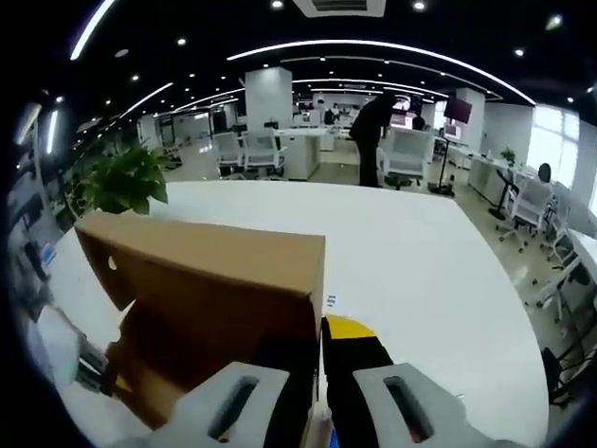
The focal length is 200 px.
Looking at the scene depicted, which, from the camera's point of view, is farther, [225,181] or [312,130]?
[312,130]

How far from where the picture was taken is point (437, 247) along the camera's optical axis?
441 mm

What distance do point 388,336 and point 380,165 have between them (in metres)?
2.24

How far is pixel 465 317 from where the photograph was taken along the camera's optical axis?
251 millimetres

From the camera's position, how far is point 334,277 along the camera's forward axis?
1.288 feet

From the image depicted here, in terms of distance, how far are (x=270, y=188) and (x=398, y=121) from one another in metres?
2.70

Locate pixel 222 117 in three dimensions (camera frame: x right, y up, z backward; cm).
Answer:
(-235.8, 319.8, -514.6)

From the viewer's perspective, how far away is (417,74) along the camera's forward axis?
3565 mm

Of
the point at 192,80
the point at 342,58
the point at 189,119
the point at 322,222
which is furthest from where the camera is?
the point at 189,119

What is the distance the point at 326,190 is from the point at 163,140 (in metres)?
6.72

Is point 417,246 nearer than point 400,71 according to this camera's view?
Yes

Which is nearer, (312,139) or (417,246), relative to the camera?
(417,246)

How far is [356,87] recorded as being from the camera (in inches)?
183.73

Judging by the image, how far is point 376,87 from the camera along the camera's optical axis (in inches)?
178.03

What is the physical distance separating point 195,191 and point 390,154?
186.2cm

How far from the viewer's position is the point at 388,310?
1.012 ft

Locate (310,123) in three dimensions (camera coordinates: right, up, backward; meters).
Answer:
(0.290, 2.789, -5.067)

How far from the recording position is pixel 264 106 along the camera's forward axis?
4.61 metres

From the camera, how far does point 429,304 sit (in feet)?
0.99

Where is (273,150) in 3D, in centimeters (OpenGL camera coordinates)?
(-35.3, 101.1, -260.7)

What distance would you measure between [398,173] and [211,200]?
1.89 m

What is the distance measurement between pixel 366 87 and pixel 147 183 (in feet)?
20.10

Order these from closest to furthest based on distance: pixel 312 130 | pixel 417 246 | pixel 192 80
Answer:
1. pixel 417 246
2. pixel 312 130
3. pixel 192 80
